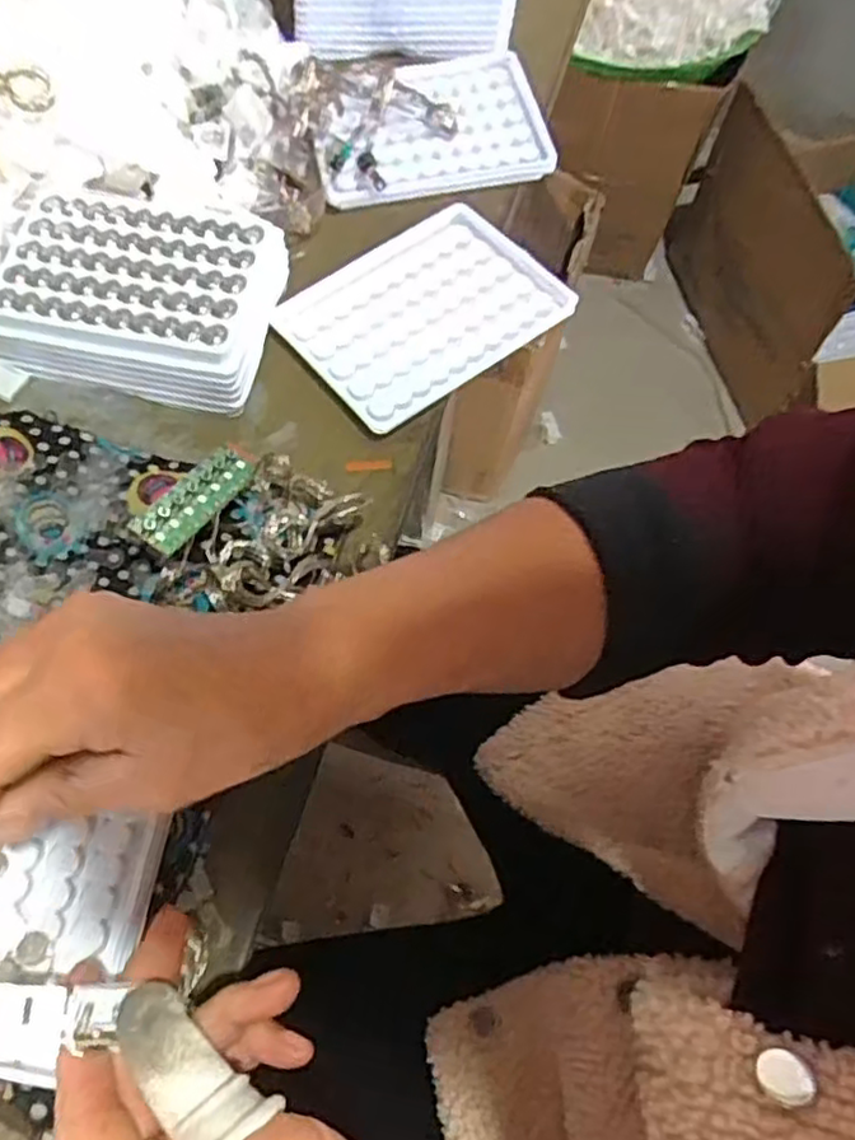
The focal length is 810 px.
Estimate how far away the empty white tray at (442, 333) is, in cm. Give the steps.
Endpoints: (318, 378), (523, 248)
Actual span ≈ 12.5 cm
Span in pixels = sqrt((523 - 318)^2 + (378 - 248)^2) = 243 px
Distance from the camera = focal length * actual span / span in pixels = 810 * 12.5 / 243 = 41.7 cm
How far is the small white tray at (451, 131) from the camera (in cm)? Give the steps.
Endpoints: (318, 146), (542, 113)
Actual span ≈ 13.0 cm
Span in pixels = sqrt((542 - 318)^2 + (146 - 113)^2) = 226 px
Distance from the camera = focal length * actual span / span in pixels = 810 * 13.0 / 226 = 46.6 cm
